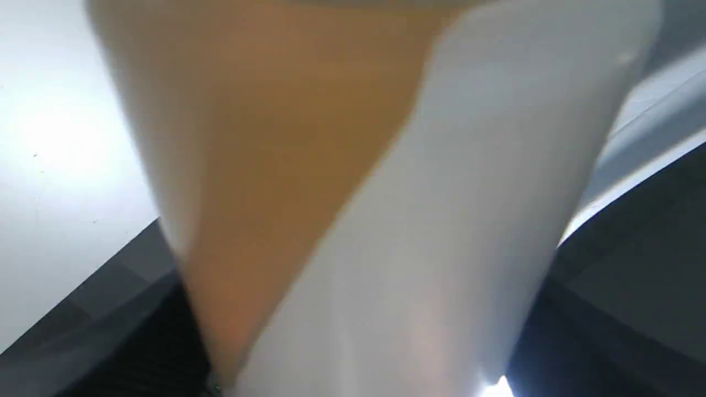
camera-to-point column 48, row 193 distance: 34.3cm
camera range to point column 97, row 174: 38.5cm
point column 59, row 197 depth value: 35.8cm
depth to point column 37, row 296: 41.9cm
